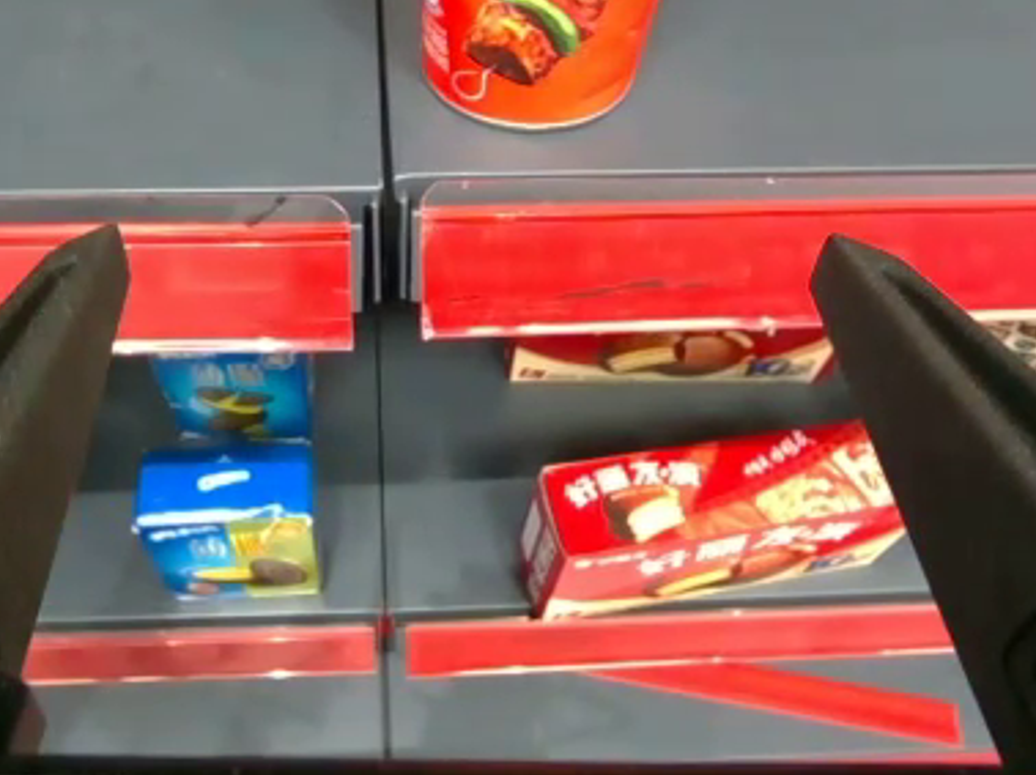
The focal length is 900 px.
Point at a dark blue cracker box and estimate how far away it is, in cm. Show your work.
Pixel: (226, 497)
Edge pixels: (135, 528), (310, 516)
Apparent size = √((310 − 135)² + (528 − 516)²) = 175 px
Actual size ≈ 9.5 cm
Distance = focal length × actual size / apparent size = 900 × 9.5 / 175 = 48.9 cm
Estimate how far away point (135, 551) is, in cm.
58.6
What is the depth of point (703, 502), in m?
0.519
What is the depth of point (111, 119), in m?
0.273
